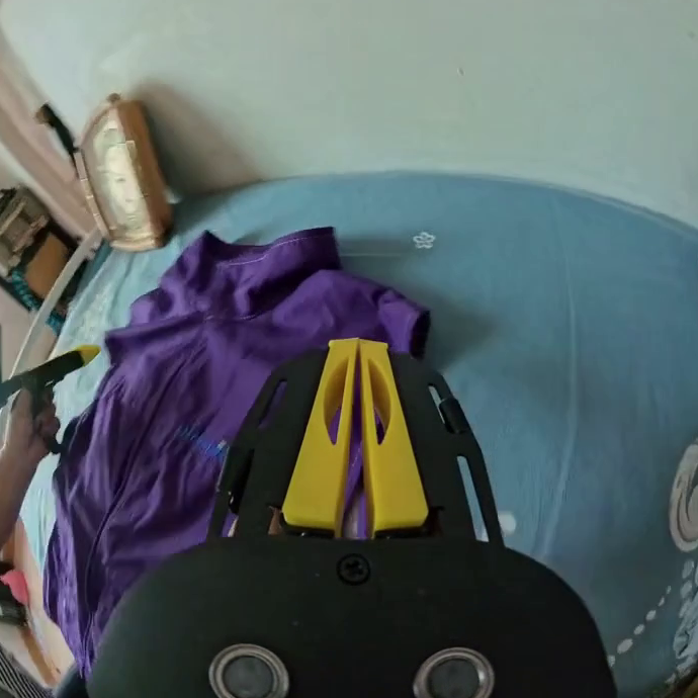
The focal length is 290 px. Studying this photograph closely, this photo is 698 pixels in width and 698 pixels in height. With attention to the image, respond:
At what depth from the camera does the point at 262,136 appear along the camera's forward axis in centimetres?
47.1

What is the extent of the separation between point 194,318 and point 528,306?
18.34 inches

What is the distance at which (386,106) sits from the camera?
0.342 metres

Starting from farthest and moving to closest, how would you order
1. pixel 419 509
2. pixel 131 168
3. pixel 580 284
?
pixel 131 168 → pixel 580 284 → pixel 419 509

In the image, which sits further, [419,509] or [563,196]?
[563,196]

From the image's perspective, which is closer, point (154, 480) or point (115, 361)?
point (154, 480)

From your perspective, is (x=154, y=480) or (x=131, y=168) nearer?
(x=154, y=480)

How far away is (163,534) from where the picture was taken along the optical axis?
0.281m

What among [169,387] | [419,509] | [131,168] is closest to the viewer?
[419,509]

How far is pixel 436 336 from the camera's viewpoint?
291 mm

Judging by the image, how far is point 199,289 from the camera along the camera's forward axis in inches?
17.21

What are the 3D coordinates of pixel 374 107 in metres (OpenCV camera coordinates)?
(0.037, -0.376, 0.351)

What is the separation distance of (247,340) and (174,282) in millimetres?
238

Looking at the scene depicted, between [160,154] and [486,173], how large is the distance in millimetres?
814

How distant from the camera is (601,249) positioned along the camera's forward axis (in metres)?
0.259

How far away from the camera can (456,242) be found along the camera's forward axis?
33.1 centimetres

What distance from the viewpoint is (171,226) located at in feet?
2.104

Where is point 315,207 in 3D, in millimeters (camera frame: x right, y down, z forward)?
(-60, -243, 457)

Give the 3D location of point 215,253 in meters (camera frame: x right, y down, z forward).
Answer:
(-0.242, -0.172, 0.470)

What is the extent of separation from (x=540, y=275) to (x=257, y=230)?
0.464 metres

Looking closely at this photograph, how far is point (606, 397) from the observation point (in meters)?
0.205

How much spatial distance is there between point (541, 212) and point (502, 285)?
145 mm

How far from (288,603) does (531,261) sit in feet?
1.204
